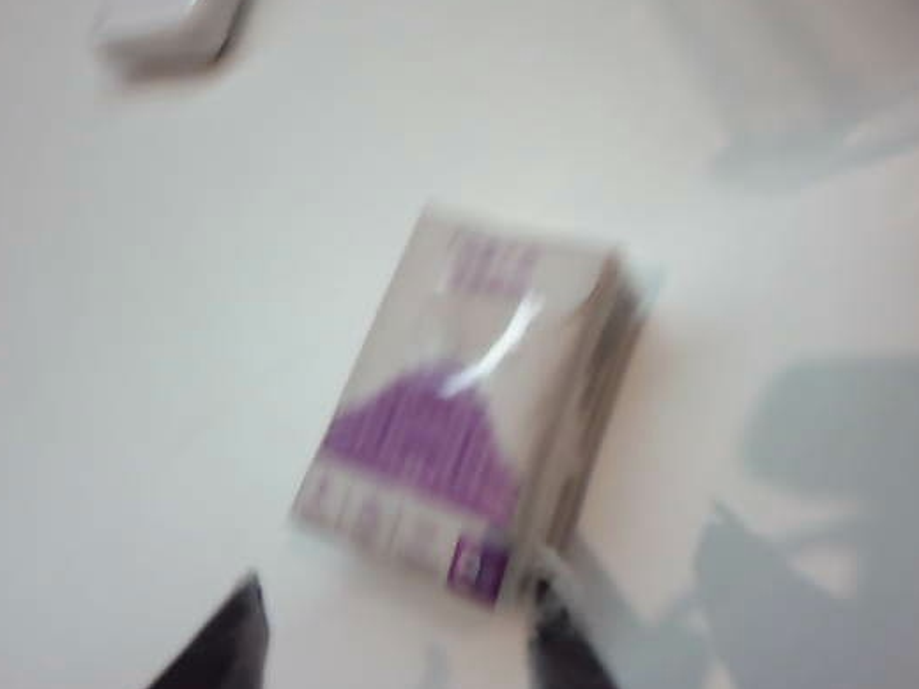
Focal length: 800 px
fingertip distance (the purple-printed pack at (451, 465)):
6.4 cm.
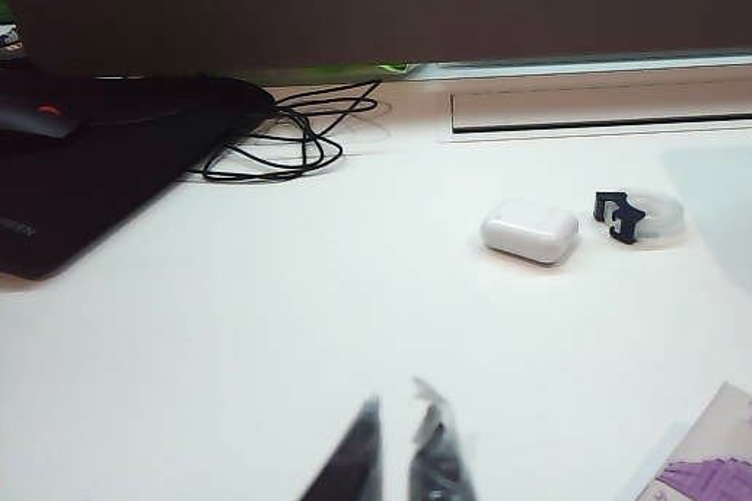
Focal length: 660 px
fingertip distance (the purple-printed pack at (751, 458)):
19.1 cm.
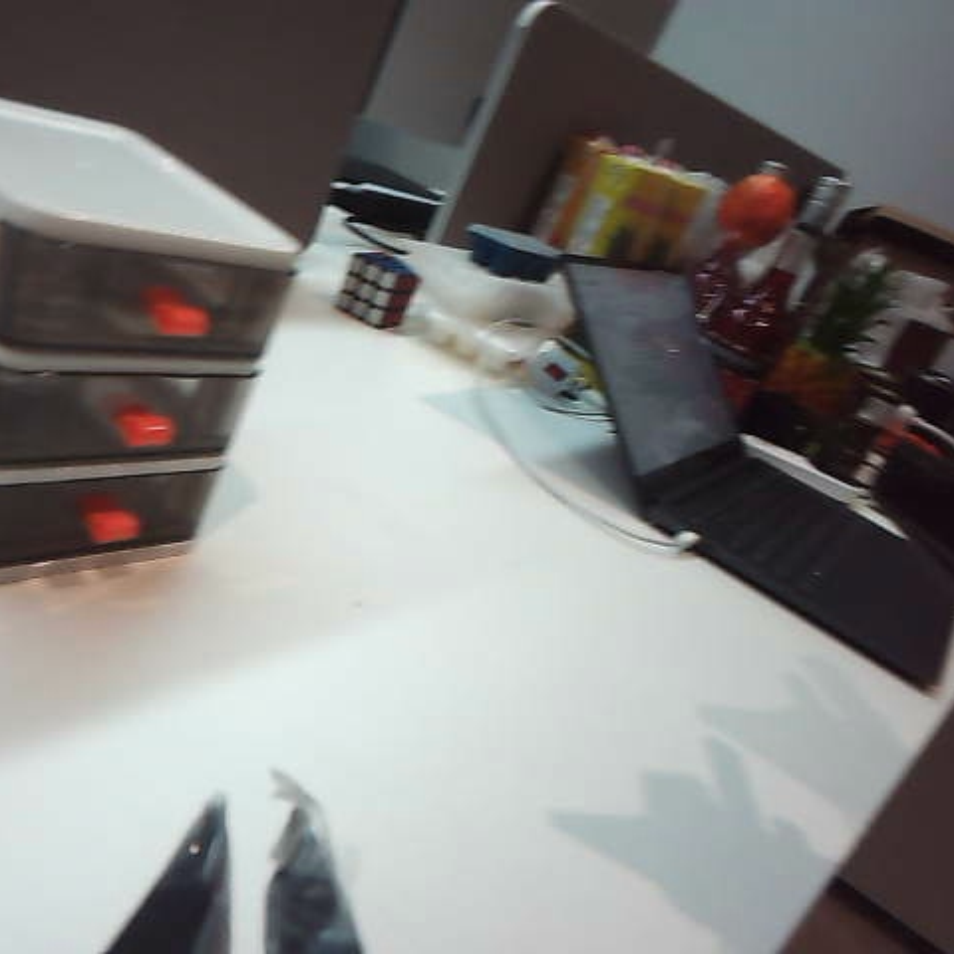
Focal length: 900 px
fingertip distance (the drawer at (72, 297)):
27.8 cm.
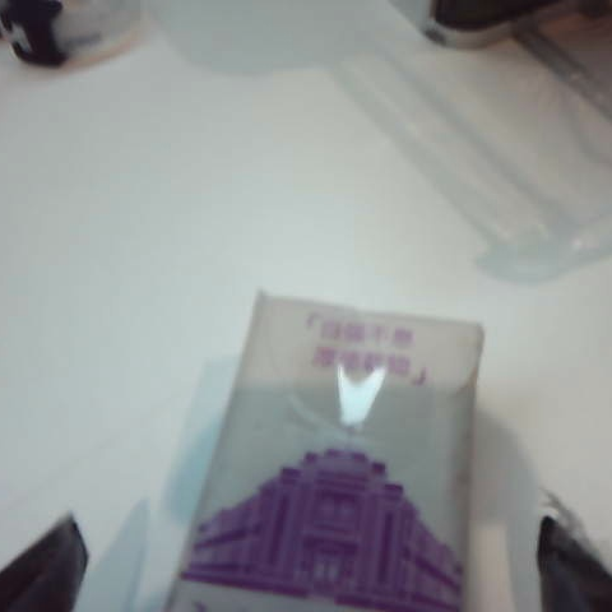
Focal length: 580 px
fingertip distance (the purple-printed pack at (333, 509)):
0.8 cm.
